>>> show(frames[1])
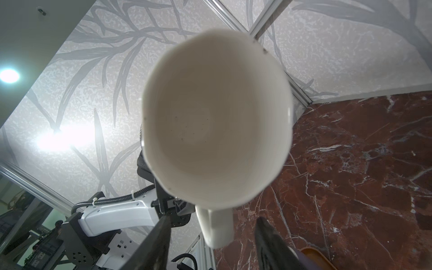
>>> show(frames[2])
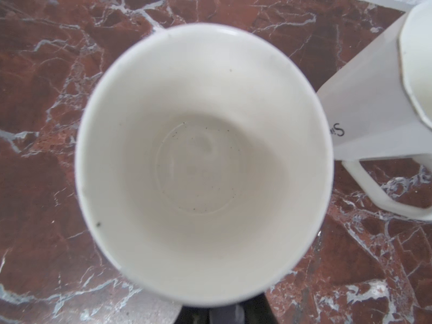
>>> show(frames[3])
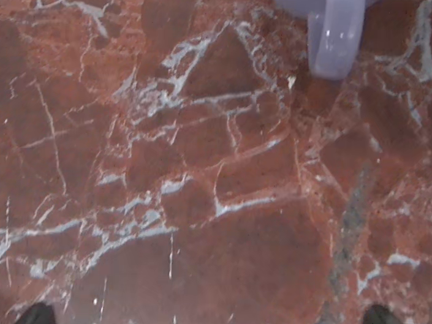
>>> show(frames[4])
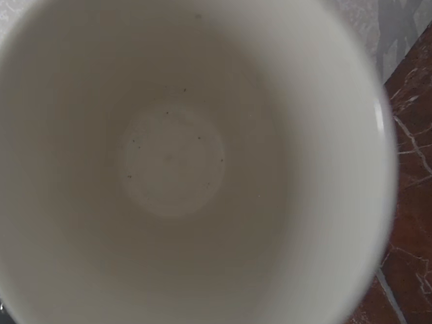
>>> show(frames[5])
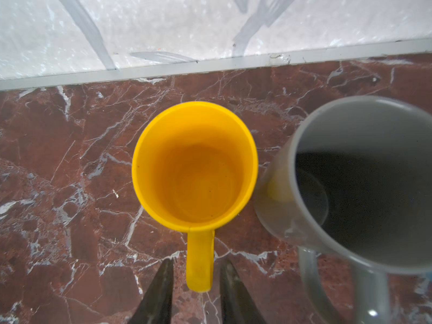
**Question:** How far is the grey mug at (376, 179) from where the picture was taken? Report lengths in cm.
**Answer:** ~13.6 cm

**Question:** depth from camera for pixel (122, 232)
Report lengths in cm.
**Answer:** ~19.5 cm

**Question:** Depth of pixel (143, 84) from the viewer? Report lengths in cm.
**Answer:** ~25.2 cm

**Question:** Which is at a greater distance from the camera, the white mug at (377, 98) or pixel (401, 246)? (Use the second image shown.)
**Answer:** Pixel (401, 246)

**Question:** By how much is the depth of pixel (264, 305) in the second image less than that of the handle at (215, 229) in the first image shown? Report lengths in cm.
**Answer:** 2.9 cm

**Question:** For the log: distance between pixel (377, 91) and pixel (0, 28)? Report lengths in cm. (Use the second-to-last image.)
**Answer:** ~68.3 cm

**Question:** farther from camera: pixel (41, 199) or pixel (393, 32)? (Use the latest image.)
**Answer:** Pixel (393, 32)

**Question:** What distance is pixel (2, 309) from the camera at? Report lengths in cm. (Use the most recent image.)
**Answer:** ~17.2 cm

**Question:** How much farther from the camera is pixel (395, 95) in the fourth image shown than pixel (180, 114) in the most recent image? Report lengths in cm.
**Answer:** 44.5 cm

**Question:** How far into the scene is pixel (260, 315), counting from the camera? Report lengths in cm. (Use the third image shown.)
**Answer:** ~22.3 cm

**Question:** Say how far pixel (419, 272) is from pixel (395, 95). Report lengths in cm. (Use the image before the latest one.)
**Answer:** ~29.5 cm

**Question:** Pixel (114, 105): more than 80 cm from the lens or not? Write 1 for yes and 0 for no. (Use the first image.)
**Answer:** 0

